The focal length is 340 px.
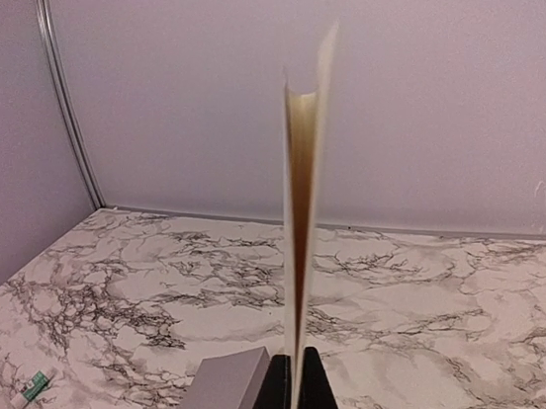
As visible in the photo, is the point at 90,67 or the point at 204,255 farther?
the point at 90,67

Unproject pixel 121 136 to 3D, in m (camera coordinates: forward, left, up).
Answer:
(0.792, 0.384, 0.169)

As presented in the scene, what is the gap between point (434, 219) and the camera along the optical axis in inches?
22.62

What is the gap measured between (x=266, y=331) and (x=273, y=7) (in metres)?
0.509

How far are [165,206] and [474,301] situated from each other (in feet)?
2.364

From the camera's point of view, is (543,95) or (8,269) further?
(8,269)

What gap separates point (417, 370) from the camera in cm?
33.4

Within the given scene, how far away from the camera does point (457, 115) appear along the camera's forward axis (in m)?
0.478

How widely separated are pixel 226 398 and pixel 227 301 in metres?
0.198

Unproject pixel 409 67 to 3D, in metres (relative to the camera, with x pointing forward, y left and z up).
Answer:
(0.476, -0.213, 0.214)

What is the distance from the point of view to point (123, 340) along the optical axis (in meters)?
0.447

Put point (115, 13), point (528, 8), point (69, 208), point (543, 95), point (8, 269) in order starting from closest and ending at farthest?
point (528, 8), point (543, 95), point (115, 13), point (8, 269), point (69, 208)

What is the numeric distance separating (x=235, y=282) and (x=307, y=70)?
37.0 cm

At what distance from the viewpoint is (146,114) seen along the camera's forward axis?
28.53 inches

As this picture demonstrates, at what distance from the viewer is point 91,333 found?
464 millimetres

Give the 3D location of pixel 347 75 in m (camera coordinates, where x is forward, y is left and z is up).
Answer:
(0.522, -0.122, 0.211)

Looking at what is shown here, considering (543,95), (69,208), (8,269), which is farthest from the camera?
(69,208)

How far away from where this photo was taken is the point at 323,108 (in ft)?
1.861

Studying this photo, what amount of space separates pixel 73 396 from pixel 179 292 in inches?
9.46

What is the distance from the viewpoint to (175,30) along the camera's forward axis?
0.599m

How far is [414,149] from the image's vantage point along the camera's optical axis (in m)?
0.535

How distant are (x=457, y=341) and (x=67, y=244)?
32.70 inches

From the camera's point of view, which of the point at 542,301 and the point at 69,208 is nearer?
the point at 542,301
